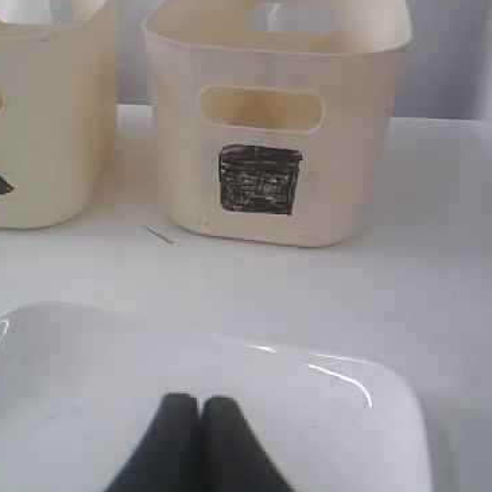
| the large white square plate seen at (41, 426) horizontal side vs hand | left |
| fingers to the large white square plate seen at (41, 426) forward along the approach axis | 21.5 centimetres |
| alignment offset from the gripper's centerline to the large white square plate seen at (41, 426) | 8.5 centimetres left / 14.3 centimetres down |
